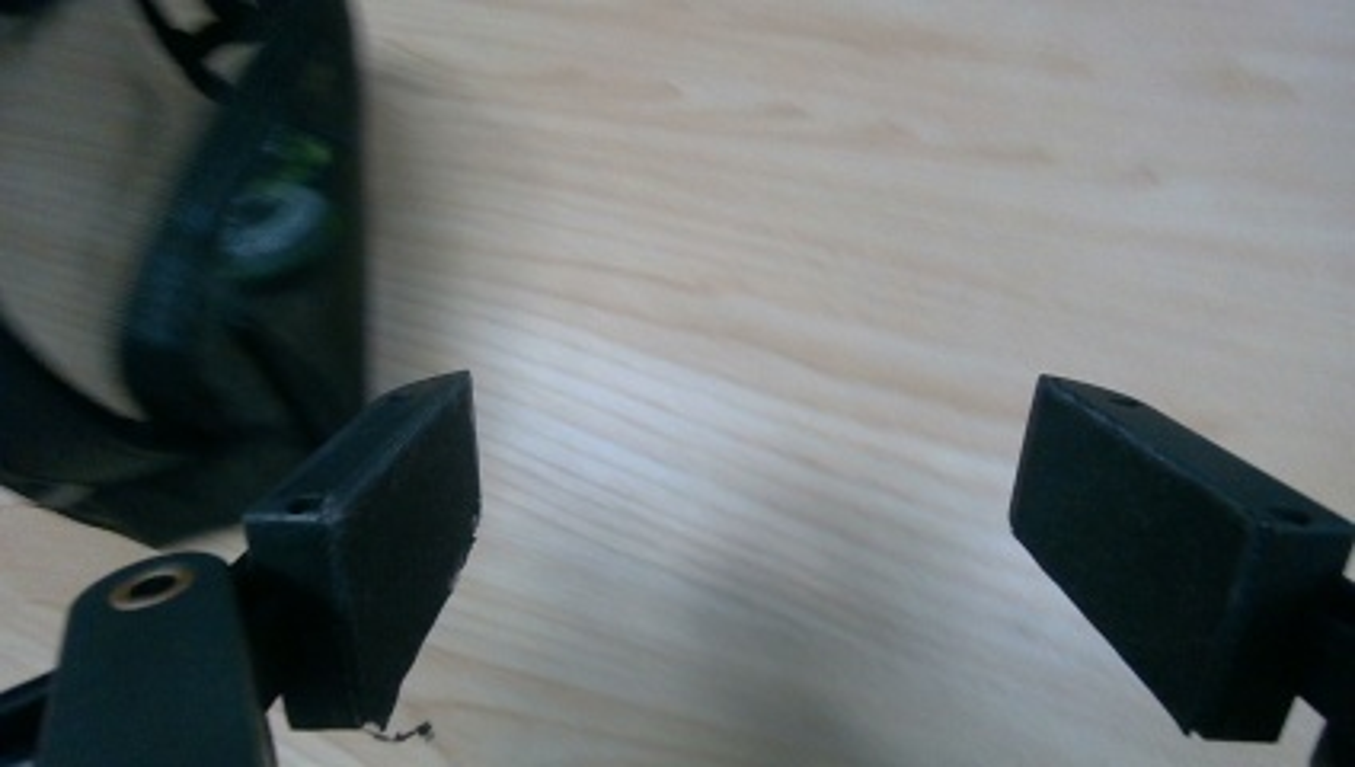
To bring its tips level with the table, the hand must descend 6 centimeters.
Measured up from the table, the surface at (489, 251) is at 0 centimeters.
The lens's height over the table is 15 centimeters.
